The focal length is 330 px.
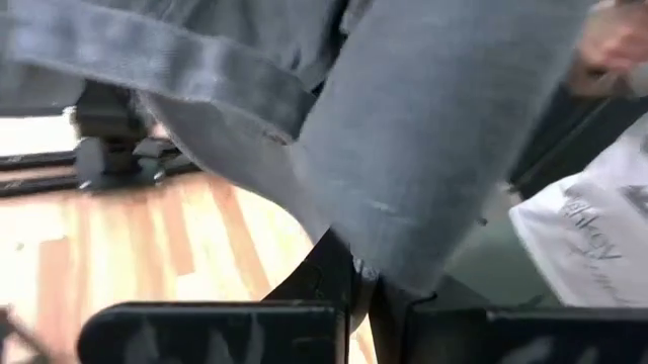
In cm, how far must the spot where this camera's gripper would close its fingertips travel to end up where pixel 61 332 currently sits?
47.4

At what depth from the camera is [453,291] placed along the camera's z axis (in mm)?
62

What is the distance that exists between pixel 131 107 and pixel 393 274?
1.639 feet

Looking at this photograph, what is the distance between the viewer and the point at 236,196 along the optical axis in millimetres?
623

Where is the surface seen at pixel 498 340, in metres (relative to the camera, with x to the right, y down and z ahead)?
(0.019, 0.017, 0.035)

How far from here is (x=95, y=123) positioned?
1.483 ft

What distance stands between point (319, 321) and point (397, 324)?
3.7 cm

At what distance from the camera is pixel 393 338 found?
6.8cm

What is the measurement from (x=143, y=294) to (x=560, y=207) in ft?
2.879

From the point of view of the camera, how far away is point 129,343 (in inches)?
1.39

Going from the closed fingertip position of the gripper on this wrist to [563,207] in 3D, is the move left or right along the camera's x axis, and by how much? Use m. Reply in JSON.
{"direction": "right", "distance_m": 0.549}

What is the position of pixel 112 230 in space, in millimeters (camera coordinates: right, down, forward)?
(-332, 71, 506)

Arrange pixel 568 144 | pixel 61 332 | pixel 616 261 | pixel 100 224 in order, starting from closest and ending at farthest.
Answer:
pixel 61 332, pixel 100 224, pixel 616 261, pixel 568 144

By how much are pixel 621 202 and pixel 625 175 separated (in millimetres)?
57

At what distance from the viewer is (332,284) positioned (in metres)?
0.065

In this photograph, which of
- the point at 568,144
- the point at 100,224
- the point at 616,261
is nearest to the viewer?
the point at 100,224

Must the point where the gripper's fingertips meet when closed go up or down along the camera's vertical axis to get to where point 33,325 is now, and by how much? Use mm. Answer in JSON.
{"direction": "down", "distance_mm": 152}

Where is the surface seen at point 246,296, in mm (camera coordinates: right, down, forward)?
(-122, 171, 500)

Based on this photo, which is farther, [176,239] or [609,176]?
[609,176]

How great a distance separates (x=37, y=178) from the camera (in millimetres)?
511

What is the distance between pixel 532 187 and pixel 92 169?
8.415 feet

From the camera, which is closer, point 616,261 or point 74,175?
point 74,175

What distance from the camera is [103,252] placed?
1.574 feet

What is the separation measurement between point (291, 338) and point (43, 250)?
581 millimetres

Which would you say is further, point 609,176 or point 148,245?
point 609,176

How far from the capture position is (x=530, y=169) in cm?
230.3

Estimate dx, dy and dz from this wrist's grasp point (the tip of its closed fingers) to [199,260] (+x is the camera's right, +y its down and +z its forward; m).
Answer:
(-0.210, 0.100, 0.407)
